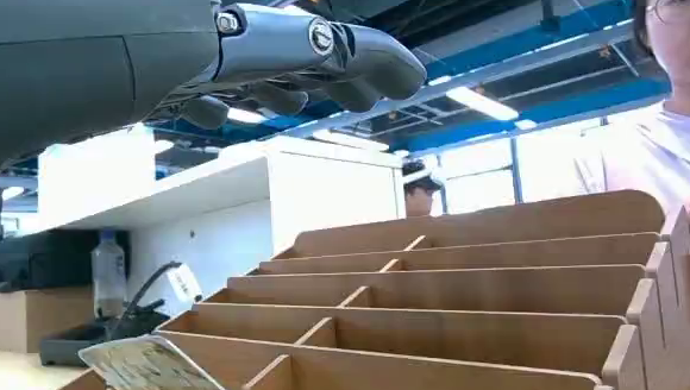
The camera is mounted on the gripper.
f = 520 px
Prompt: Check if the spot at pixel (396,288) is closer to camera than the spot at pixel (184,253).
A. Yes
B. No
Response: A

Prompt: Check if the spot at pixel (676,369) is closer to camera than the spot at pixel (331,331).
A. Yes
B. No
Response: A

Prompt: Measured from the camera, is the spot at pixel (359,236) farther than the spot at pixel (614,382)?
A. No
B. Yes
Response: B

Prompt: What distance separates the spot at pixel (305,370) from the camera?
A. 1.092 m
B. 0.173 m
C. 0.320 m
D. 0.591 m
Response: B

